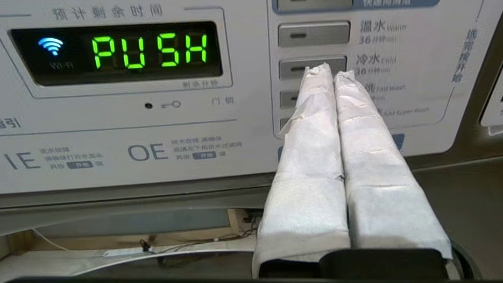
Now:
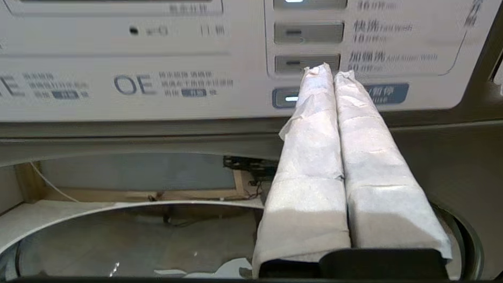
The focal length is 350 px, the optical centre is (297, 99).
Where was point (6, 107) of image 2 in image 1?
[21, 179]
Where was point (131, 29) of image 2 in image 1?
[146, 104]
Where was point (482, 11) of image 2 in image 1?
[467, 69]
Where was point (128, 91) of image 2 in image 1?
[141, 158]
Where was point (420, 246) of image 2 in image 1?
on the gripper
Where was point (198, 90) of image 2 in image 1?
[208, 152]
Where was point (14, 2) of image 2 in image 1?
[36, 88]
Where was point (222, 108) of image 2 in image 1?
[230, 167]
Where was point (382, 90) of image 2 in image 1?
hidden
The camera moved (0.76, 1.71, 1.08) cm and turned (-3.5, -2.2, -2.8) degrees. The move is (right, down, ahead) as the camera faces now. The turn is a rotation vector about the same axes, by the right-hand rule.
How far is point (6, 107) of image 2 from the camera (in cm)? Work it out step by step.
Same point in image 1: (21, 179)
Lens distortion: small
With the camera's turn undone = (21, 179) rotated by (3.5, 2.2, 2.8) degrees = (42, 142)
Disparity in x = 42 - 6 = 36 px
Pixels from centre = 42 - 297 = -255 px
Depth = (focal length × move right - pixels from centre × move ahead) / disparity = (350 × 0.76 - (-255) × 1.08) / 36 = (266 - (-275.4)) / 36 = 541.4 / 36 = 15.0 cm
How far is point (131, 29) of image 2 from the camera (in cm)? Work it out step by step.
Same point in image 1: (146, 104)
Lens distortion: small
With the camera's turn undone = (146, 104) rotated by (3.5, 2.2, 2.8) degrees = (162, 76)
Disparity in y = 76 - 29 = 47 px
Pixels from centre = 76 - 99 = -23 px
Depth = (focal length × move down - pixels from centre × move ahead) / disparity = (350 × 1.71 - (-23) × 1.08) / 47 = (598.5 - (-24.84)) / 47 = 623.34 / 47 = 13.3 cm
